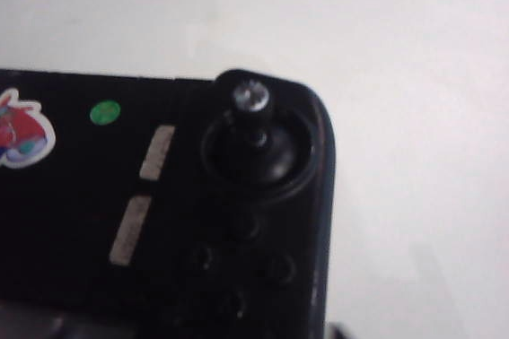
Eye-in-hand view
Which direction, right or left, gets the reddish logo sticker @ (5, 131) over to the green light @ (105, 111)?
right
What is the camera-frame offset (left/right, up/down, forward/back) of the remote control @ (79, 174) relative to the reddish logo sticker @ (5, 131)?
right 27 millimetres; down 13 millimetres; back 11 millimetres
With respect to the picture, does the green light @ (105, 111) head down or up to reach the remote control @ (79, 174)?
down
